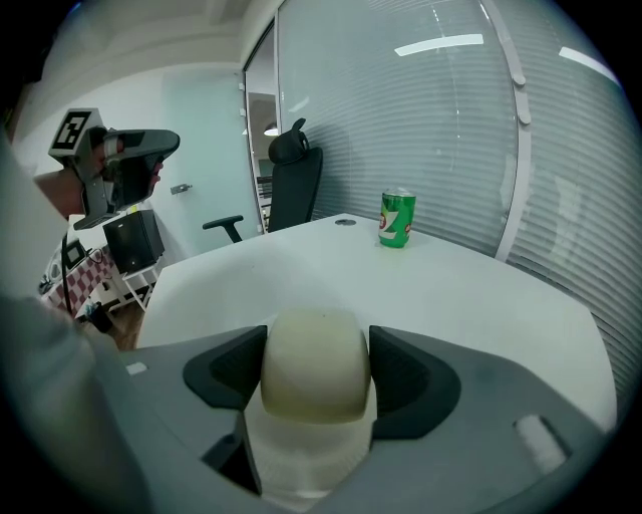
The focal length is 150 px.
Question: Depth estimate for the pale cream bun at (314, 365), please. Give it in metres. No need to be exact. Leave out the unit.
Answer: 0.06

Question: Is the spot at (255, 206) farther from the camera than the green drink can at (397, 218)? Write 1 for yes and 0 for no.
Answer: 1

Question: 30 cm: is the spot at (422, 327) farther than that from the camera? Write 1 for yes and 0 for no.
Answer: 0

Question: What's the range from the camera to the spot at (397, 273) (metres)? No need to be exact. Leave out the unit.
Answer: 0.23

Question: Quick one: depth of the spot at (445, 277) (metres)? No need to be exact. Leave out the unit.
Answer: 0.21

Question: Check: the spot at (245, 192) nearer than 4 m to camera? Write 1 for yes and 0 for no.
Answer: 1

